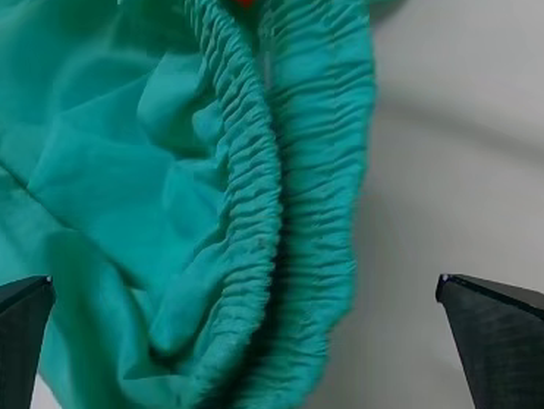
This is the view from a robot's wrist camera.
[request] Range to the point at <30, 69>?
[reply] Its depth is about 8 in.
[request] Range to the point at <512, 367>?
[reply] Its depth is about 3 in.
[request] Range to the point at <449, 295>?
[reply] Its depth is about 4 in.
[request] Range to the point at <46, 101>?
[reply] Its depth is about 8 in.
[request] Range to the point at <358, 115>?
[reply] Its depth is about 4 in.
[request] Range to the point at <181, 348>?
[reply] Its depth is about 4 in.
